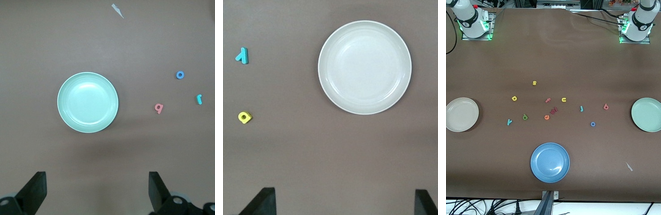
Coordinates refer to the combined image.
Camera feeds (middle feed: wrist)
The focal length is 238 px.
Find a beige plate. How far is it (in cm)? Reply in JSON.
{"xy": [364, 68], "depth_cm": 52.3}
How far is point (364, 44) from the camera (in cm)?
50.9
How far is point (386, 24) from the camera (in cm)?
50.3
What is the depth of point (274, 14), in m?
0.498
